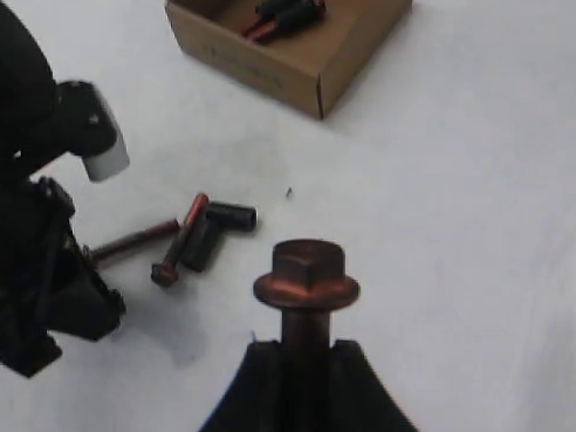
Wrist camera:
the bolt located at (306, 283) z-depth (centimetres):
10.1
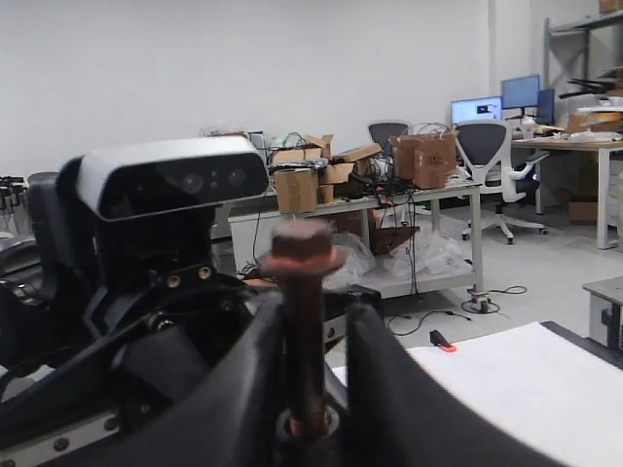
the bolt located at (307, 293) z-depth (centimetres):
9.6
